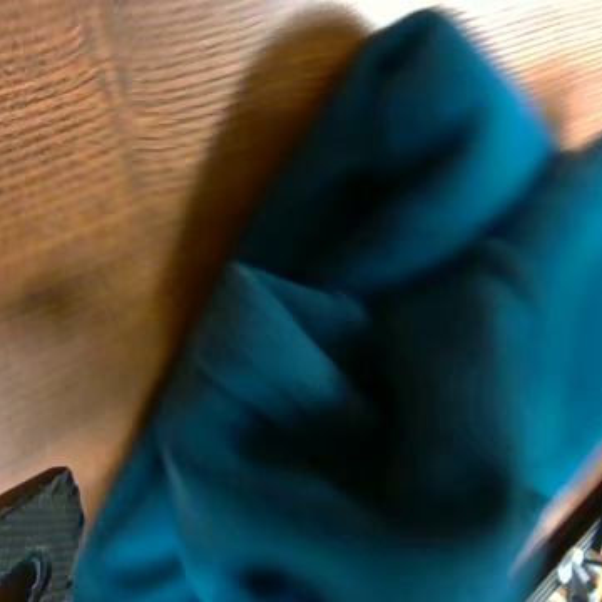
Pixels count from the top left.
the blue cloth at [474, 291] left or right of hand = right
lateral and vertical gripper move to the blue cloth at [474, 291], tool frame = 2.9 cm to the right, then 2.2 cm up
